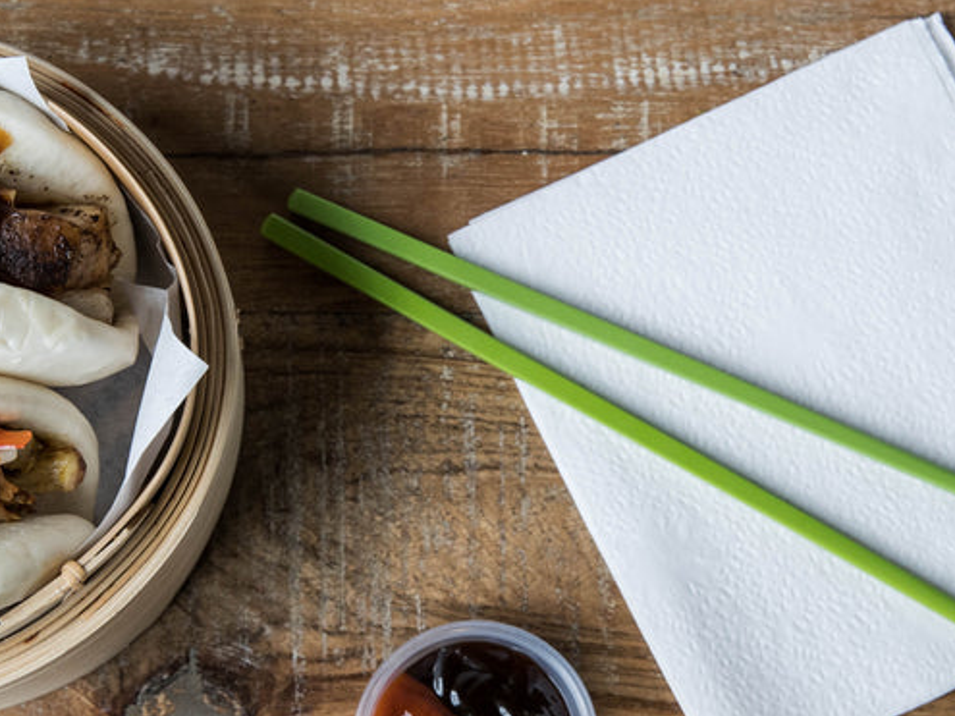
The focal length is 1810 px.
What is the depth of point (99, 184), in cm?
39.9
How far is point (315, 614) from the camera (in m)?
0.445
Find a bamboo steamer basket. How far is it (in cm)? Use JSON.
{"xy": [24, 628], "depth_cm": 38.1}
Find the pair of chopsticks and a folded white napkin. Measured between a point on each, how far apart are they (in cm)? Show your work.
Pair of chopsticks: pixel (703, 462), depth ≈ 43.5 cm
Folded white napkin: pixel (869, 336), depth ≈ 45.6 cm
Difference in the image plane ≈ 5.5 cm
Depth difference = 45.6 - 43.5 = 2.1 cm
Straight-line distance = sqrt(difference in the image plane^2 + depth difference^2) = sqrt(5.5^2 + 2.1^2) = 5.9 cm
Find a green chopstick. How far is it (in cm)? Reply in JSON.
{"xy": [745, 392], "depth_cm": 43.6}
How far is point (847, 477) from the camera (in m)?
0.450
